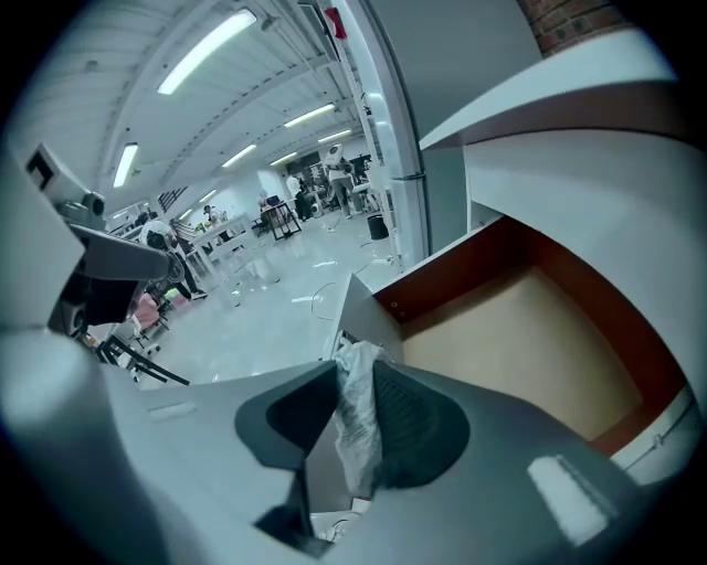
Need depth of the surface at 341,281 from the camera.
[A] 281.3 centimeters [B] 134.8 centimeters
B
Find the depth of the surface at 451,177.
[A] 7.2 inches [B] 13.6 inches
B
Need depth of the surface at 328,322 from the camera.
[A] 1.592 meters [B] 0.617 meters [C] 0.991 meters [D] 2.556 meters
C
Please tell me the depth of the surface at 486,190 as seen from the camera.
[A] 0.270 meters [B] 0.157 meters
B
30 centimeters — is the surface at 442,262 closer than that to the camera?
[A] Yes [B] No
A
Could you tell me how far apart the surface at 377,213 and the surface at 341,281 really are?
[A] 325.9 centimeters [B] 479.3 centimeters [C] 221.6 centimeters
C
